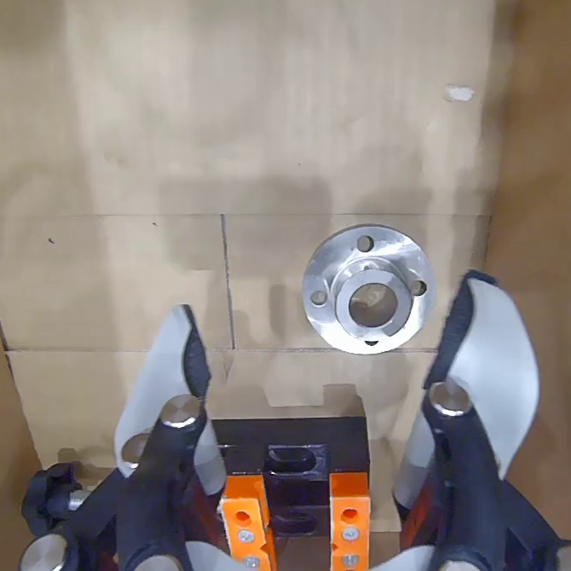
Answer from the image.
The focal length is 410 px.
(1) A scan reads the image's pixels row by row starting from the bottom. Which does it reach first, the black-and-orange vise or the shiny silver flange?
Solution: the black-and-orange vise
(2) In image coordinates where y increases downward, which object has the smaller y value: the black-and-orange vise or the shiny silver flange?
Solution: the shiny silver flange
